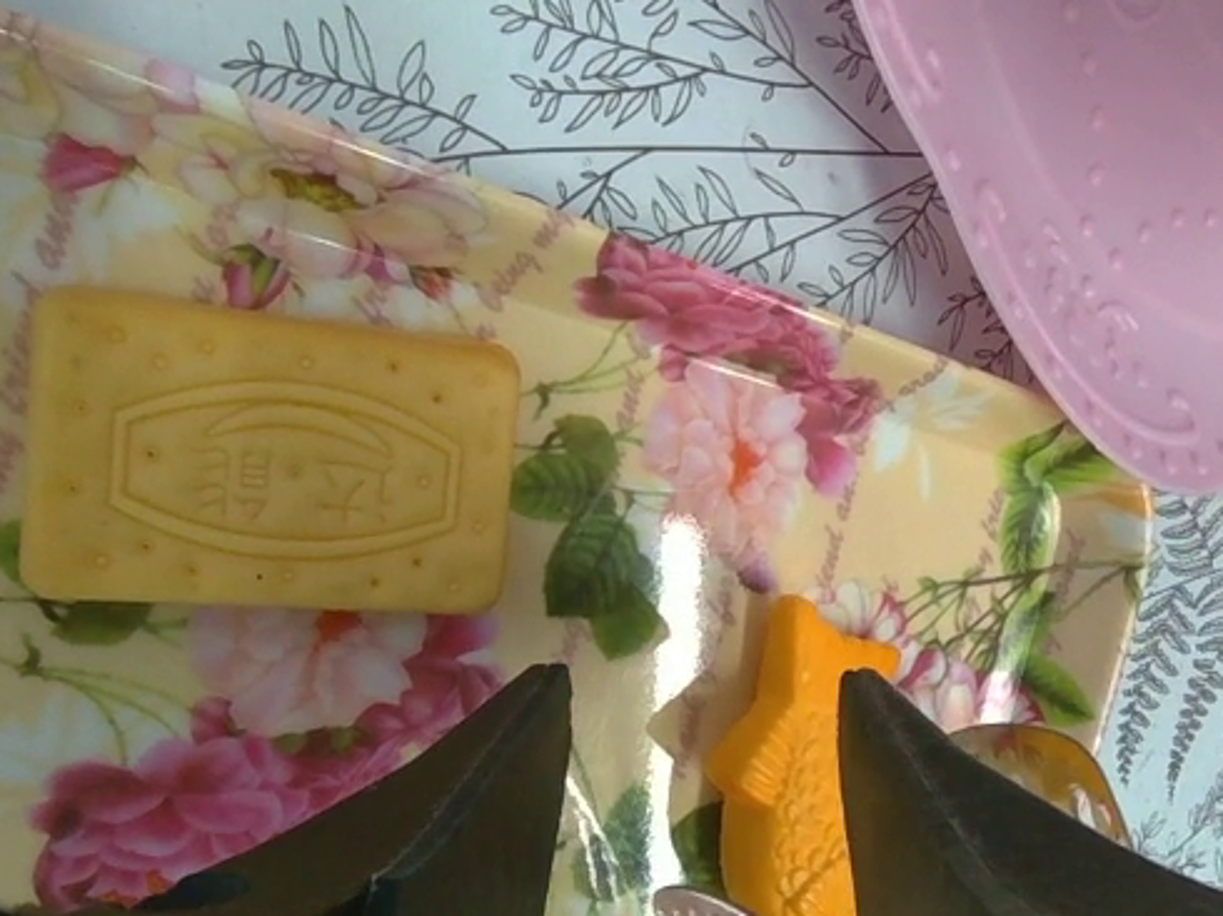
estimated 3D distance, the yellow biscuit at <270, 453> to the orange fish-shaped cake at <772, 764>: 87mm.
the yellow biscuit at <270, 453> width: 34mm.
the orange fish-shaped cake distance from viewpoint: 169mm.
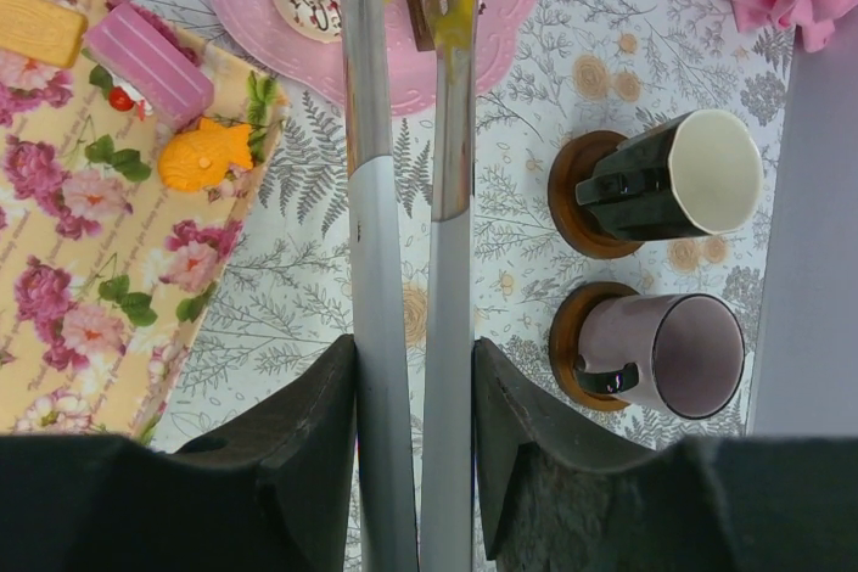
estimated 3D distance, the brown coaster at <590, 146> to the black mug at <673, 189>: 125mm.
the black mug width: 75mm.
the brown coaster at <590, 146> distance from viewpoint: 437mm.
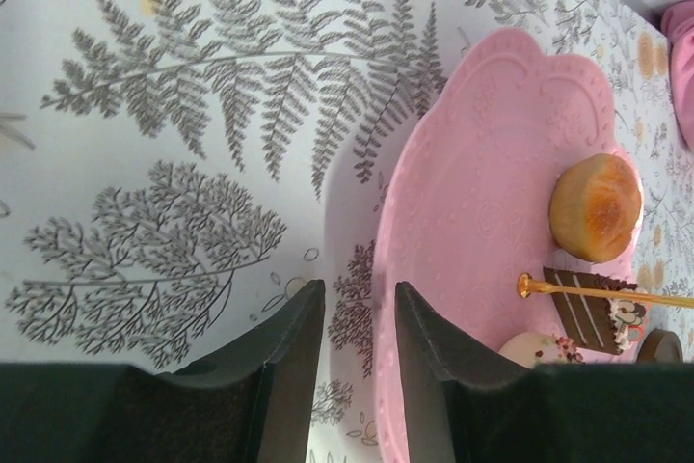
estimated 3D distance, the chocolate cake at <598, 318> to the brown bun at <595, 207>: 65mm.
the brown bun at <595, 207> width: 48mm.
the brown bun at <595, 207> distance from viewpoint: 222mm.
